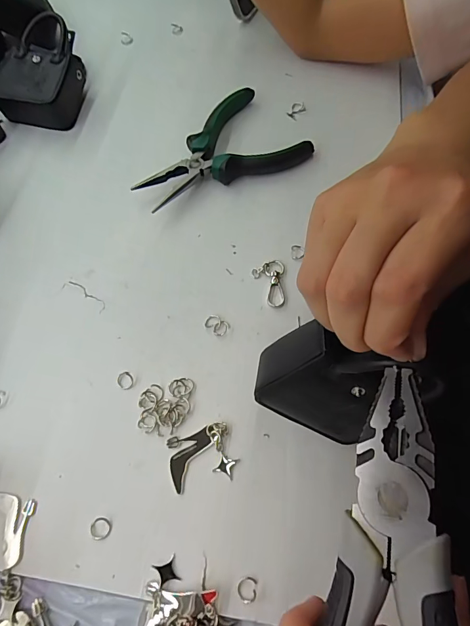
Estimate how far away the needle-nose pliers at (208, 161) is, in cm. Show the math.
Opposite edges: (141, 189), (248, 87)
Actual span parallel to the image plane ~ 13.2 cm
Span in the image = sqrt((248 - 141)**2 + (189 - 87)**2) = 148 px
Focal length ~ 380 px
Distance = focal length * actual span / span in the image = 380 * 13.2 / 148 = 33.9 cm
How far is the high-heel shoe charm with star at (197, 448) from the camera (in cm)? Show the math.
Opposite edges: (172, 480), (239, 460)
Actual span parallel to the image plane ~ 4.6 cm
Span in the image = sqrt((239 - 172)**2 + (480 - 460)**2) = 70 px
Distance = focal length * actual span / span in the image = 380 * 4.6 / 70 = 25.0 cm
